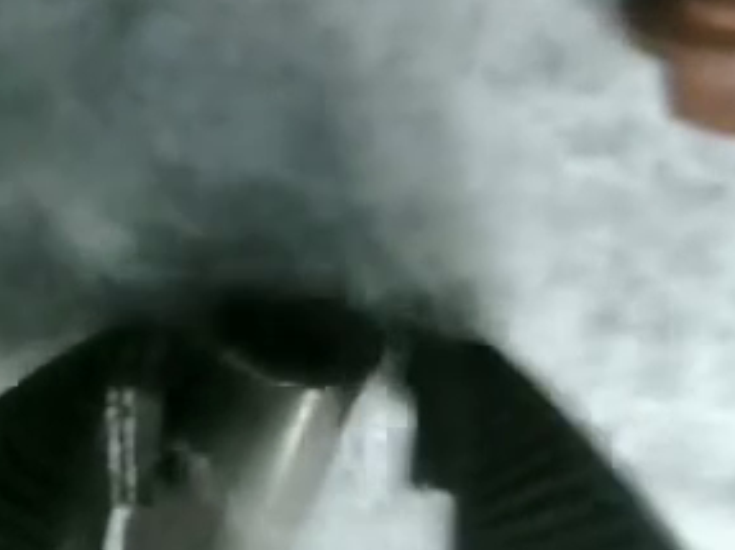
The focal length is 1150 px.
(1) What is the distance between the camera and the dark metal sleeve at (244, 459), in m? Tell me briefly.
Solution: Approximately 0.107 m.
(2) What's the camera depth reading for the spot at pixel (395, 351), in m? Tell me briefly.
Solution: Approximately 0.111 m.
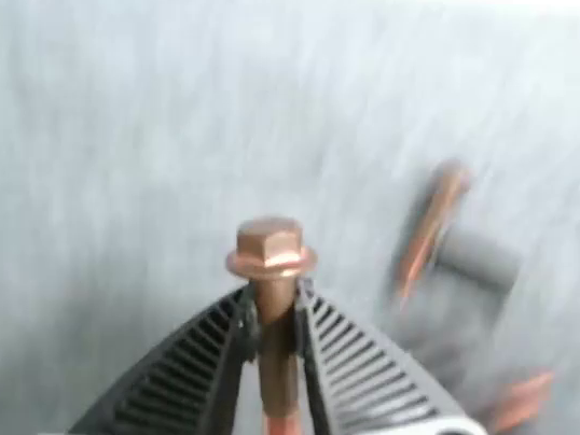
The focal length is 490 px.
(3) What is the distance between the camera and the bolt at (428, 233), in m? Tell me briefly.
Solution: Approximately 0.223 m.
(4) What's the camera depth reading for the spot at pixel (474, 331), in m? Tell me briefly.
Solution: Approximately 0.206 m.
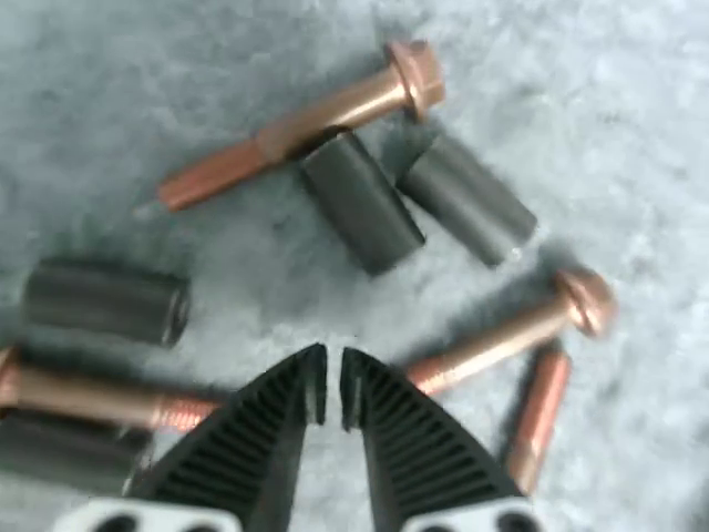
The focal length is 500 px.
(5) What is the distance between the camera and the longer bolt at (294, 123), in m? Tell me briefly.
Solution: Approximately 0.126 m.
(6) What's the camera depth reading for the spot at pixel (494, 188), in m? Tell me briefly.
Solution: Approximately 0.130 m.
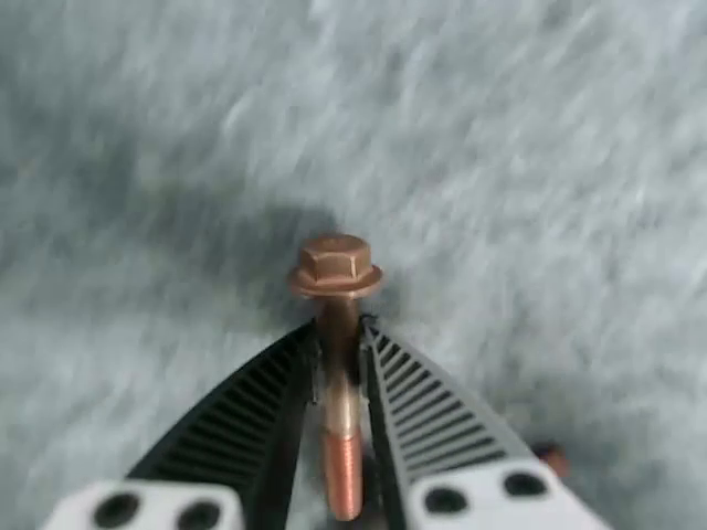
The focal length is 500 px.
(7) What is the distance between the camera and the copper bolt at (337, 271), in m? Tell me briefly.
Solution: Approximately 0.123 m.
(8) What's the camera depth reading for the spot at pixel (65, 415), in m? Tell me briefly.
Solution: Approximately 0.168 m.
